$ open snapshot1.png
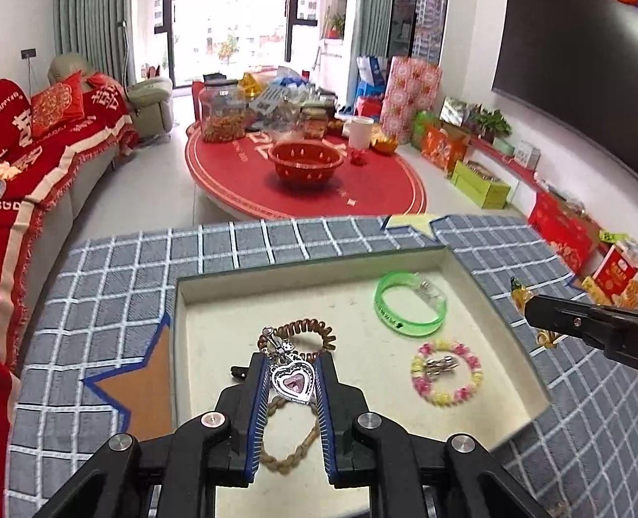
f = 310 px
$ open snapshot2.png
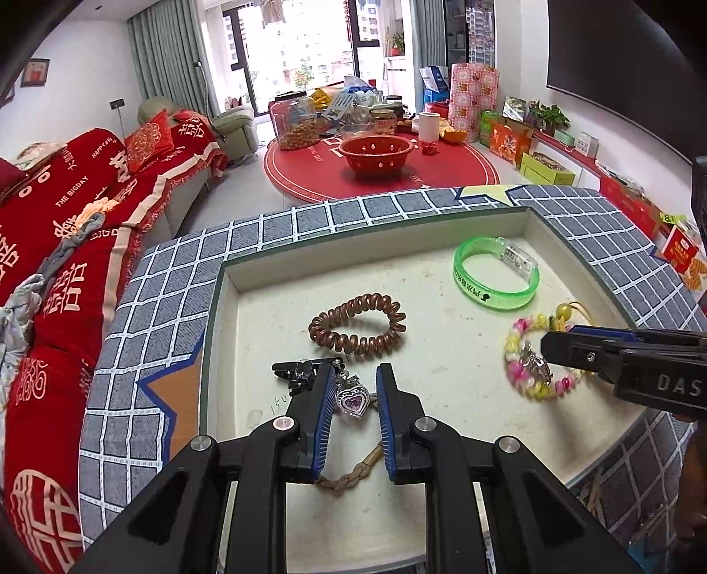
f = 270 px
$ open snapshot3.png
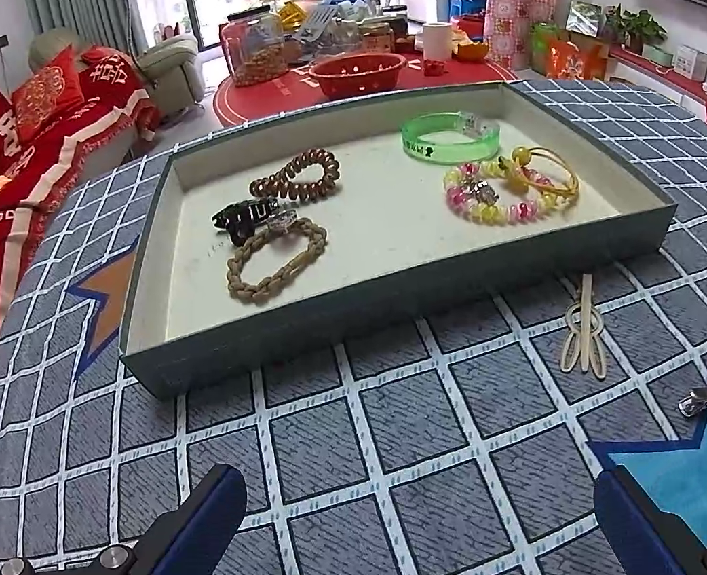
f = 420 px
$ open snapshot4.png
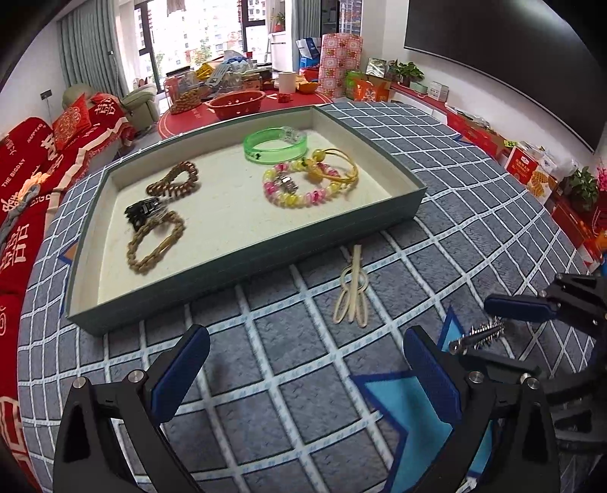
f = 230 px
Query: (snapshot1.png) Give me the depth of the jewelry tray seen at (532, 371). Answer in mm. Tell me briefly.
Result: 213mm, roughly.
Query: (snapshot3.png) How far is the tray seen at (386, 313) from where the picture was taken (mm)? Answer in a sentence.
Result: That's 178mm.
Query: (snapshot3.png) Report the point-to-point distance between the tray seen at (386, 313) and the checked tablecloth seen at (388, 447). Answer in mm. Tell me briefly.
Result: approx 57mm
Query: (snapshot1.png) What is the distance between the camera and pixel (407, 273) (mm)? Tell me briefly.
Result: Looks like 308mm.
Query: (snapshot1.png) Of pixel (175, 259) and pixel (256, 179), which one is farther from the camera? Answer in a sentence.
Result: Pixel (256, 179) is further.
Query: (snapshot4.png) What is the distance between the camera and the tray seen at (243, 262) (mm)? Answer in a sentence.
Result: It's 133mm away.
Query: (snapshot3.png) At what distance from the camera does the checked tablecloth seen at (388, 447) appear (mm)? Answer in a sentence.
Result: I'd say 147mm.
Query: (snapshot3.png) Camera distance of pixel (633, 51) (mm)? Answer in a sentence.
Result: It's about 1640mm away.
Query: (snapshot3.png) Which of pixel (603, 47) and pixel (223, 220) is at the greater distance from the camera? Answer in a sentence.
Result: Pixel (603, 47), it's more distant.
